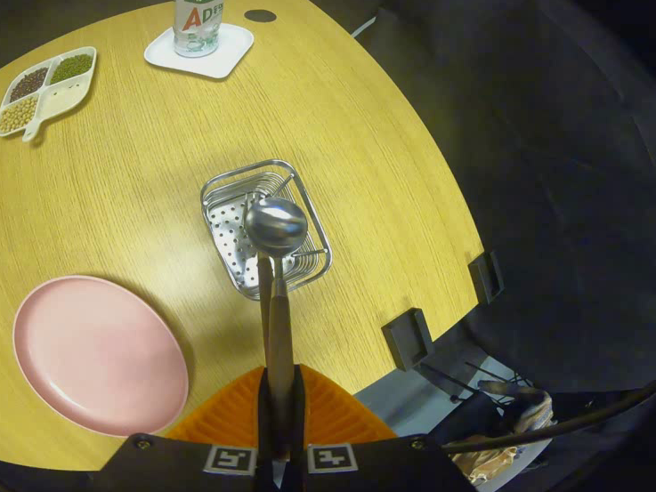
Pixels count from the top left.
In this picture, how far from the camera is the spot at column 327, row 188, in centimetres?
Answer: Approx. 33.3 cm
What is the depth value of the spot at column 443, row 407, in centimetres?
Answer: Approx. 150.8 cm
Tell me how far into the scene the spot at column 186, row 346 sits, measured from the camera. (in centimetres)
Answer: Approx. 24.3 cm
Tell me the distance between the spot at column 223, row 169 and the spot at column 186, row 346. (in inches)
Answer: Approx. 8.6 in
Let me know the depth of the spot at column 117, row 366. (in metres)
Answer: Approx. 0.202 m
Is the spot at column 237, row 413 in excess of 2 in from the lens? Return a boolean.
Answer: True
